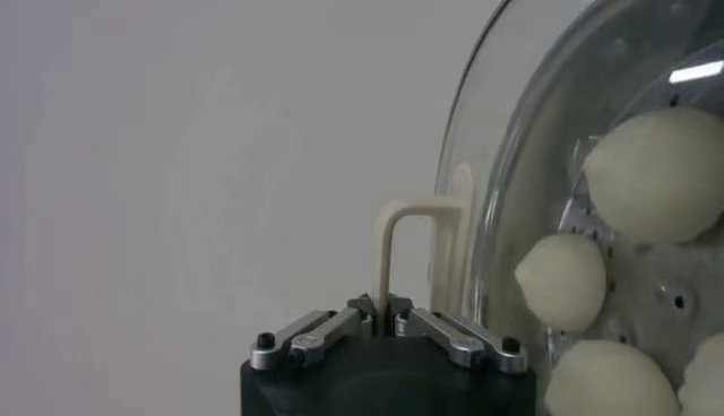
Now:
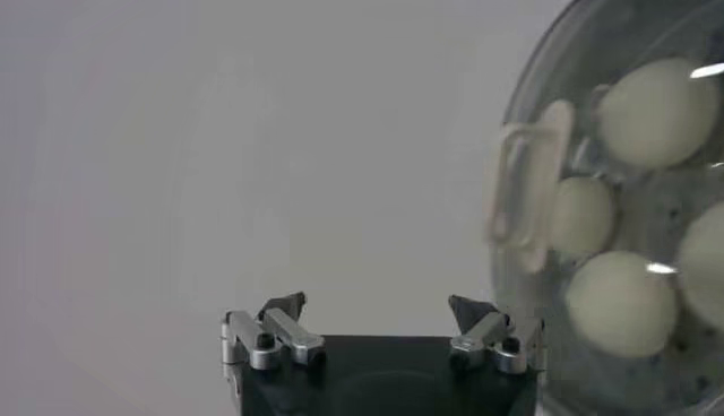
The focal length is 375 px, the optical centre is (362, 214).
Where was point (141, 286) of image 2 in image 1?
[59, 362]
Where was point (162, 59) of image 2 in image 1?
[63, 110]
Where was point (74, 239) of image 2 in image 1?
out of view
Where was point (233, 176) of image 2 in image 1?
[154, 236]
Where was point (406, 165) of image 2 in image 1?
[345, 214]
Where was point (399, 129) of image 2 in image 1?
[334, 175]
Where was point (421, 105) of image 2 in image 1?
[356, 148]
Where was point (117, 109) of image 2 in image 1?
[15, 167]
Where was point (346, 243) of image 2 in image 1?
[285, 303]
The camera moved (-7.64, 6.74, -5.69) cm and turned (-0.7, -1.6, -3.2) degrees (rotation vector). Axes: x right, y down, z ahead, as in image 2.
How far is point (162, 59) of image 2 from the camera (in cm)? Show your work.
Same point in image 1: (63, 110)
Lens distortion: small
Without the rotation = (63, 110) rotated by (0.7, 1.6, 3.2) degrees = (85, 91)
Disparity in x = 85 - 162 = -77 px
Pixels from centre = 85 - 362 = -277 px
Depth = (focal length * move right - pixels from centre * move ahead) / disparity = (375 * (-7.64) - (-277) * (-5.69)) / (-77) = (-2865 - 1576.13) / (-77) = -4441.13 / (-77) = 57.7 cm
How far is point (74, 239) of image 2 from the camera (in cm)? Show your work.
Same point in image 1: out of view, so can't triangulate
Depth ~ 62.5 cm
